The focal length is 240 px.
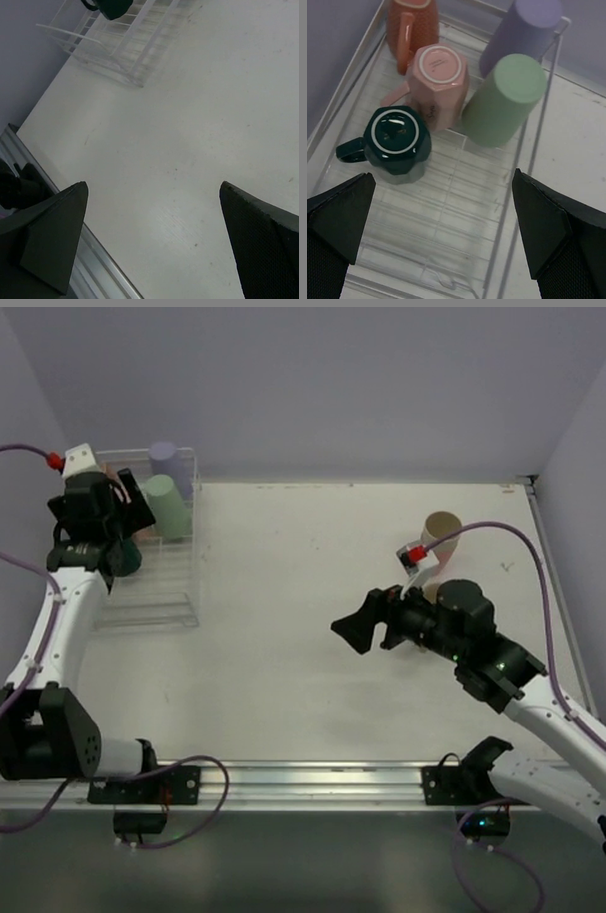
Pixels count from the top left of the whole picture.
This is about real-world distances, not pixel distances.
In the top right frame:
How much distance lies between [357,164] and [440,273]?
0.209m

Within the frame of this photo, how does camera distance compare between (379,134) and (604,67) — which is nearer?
(379,134)

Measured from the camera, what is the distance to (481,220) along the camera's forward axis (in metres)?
0.384

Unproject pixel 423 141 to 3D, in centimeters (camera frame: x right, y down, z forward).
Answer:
(-3.4, -0.8, 24.9)

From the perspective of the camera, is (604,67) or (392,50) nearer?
(392,50)

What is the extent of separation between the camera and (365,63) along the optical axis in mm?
421

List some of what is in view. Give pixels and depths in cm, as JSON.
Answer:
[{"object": "rack", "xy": [438, 206], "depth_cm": 38.1}, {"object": "dark mug", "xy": [397, 143], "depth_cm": 24.0}, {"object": "orange mug", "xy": [413, 28], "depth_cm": 31.4}, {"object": "pink cup", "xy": [438, 77], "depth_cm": 26.4}]

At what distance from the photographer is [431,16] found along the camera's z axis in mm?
315

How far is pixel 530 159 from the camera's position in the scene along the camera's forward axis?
420 mm

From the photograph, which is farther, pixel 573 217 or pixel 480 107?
pixel 480 107

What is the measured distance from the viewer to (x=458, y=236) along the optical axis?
0.374 meters

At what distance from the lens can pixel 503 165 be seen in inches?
16.24

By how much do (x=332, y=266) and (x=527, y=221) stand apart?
0.091 m

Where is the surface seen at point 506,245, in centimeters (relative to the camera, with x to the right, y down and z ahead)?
(7.9, 15.1, 38.0)

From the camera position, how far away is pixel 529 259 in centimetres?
11.7

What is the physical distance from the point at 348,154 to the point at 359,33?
25.2 centimetres

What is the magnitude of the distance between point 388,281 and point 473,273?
0.124 metres

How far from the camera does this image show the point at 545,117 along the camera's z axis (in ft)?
1.471
